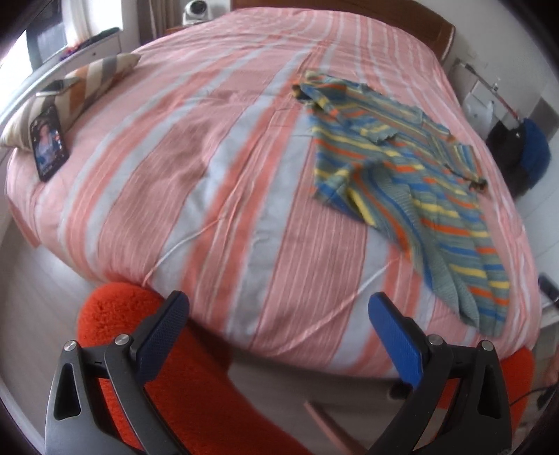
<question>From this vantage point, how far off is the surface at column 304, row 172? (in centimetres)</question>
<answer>Approximately 24.2 centimetres.</answer>
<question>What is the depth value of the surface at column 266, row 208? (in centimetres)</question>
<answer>Approximately 21.6 centimetres.</answer>
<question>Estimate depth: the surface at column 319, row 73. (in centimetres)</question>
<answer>Approximately 40.9 centimetres.</answer>
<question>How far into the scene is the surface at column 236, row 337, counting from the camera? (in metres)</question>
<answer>Approximately 0.179 metres.</answer>
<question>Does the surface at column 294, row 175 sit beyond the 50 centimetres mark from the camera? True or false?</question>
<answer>False.</answer>
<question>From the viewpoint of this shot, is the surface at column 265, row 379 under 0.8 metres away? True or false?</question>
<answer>True.</answer>
